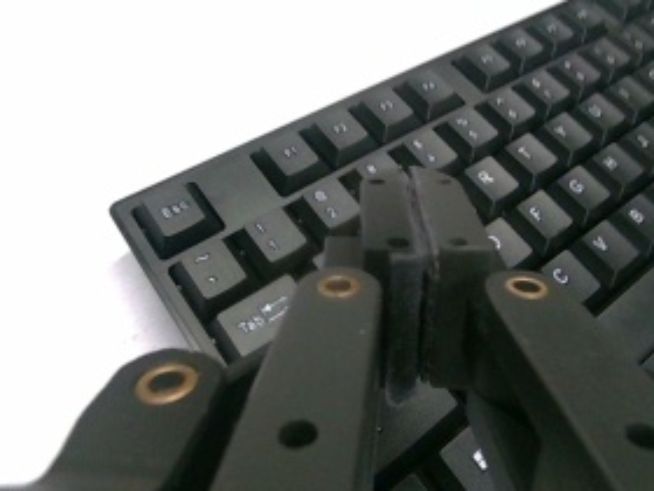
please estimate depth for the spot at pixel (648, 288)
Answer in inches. 5.5 inches
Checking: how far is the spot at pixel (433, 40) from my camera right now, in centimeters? 22.2 centimeters
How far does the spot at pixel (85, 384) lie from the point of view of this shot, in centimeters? 13.5 centimeters
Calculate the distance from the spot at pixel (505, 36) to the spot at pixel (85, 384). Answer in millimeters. 184 millimeters
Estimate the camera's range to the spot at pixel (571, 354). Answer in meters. 0.062 meters
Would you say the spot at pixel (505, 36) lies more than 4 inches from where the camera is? yes
